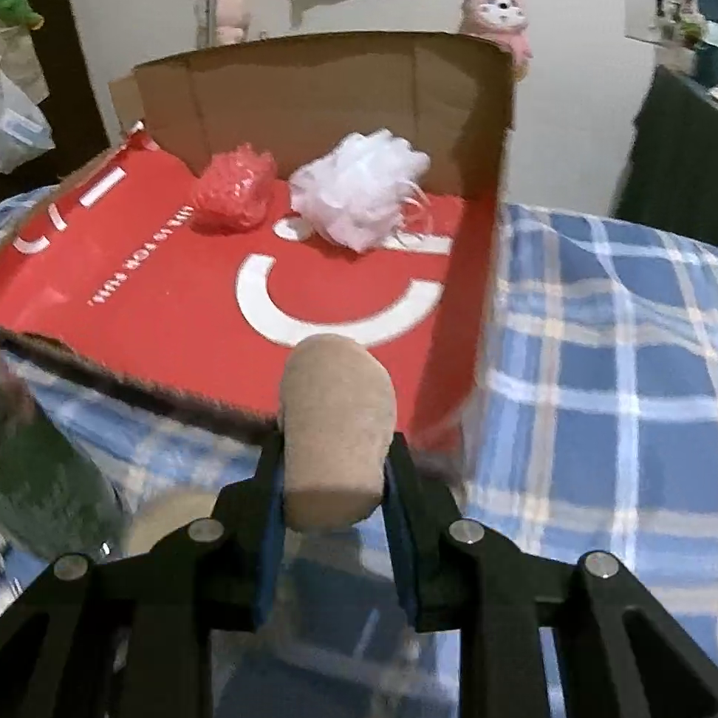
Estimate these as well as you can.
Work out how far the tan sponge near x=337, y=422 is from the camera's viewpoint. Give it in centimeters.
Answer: 11 cm
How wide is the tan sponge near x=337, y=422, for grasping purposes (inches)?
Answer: 1 in
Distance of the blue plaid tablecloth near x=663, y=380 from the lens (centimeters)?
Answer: 20 cm
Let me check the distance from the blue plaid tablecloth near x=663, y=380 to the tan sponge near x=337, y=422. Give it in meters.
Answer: 0.21 m
